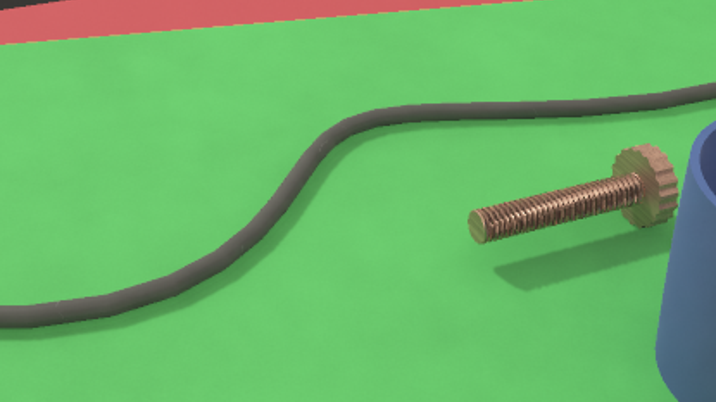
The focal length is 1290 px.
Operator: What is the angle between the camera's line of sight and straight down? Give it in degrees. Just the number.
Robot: 56
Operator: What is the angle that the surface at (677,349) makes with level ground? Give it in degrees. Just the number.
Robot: 86
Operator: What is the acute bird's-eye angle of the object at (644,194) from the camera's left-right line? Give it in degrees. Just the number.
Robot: 26
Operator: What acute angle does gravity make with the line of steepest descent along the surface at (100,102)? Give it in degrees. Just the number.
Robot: 90
